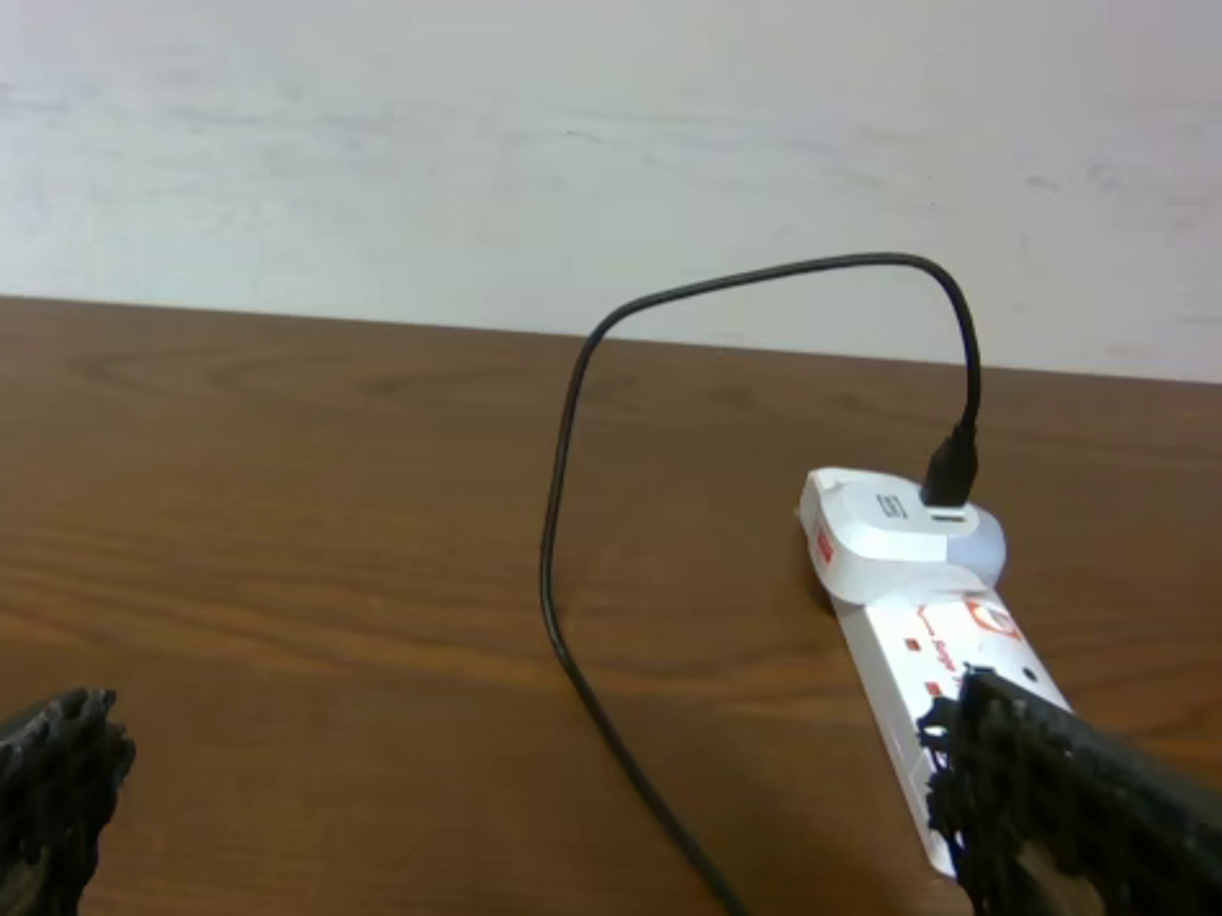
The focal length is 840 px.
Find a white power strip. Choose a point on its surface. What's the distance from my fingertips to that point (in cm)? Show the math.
Where the fingertips would meet: pixel (507, 765), depth ~ 9.5 cm
White power strip: pixel (909, 557), depth ~ 32.1 cm
Forward = object depth - fingertip depth = 32.1 - 9.5 = 22.6 cm
Right of the fingertips ~ 15.4 cm
Down from the fingertips ~ 0.3 cm
Distance = sqrt(forward**2 + right**2 + down**2) = sqrt(22.6**2 + 15.4**2 + 0.3**2) = 27.3 cm
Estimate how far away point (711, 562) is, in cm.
38.8
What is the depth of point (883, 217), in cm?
56.3
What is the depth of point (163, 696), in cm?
31.2
